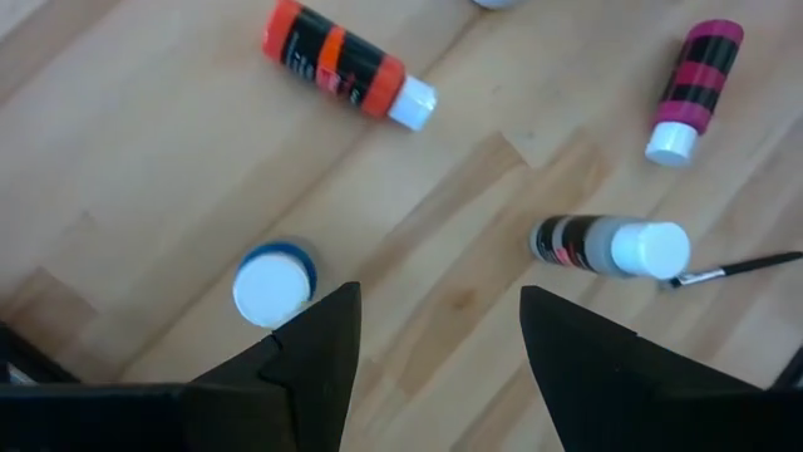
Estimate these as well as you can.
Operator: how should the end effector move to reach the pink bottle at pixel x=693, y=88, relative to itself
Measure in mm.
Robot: right by 183, up by 52, forward by 191
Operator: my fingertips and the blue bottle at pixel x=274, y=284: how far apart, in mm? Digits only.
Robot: 71
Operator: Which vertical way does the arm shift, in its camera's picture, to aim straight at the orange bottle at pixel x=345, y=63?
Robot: up
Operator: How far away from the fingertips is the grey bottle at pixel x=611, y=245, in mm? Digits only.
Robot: 128
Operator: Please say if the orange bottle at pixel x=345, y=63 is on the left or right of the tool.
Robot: left
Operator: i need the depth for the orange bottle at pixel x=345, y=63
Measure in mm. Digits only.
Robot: 217
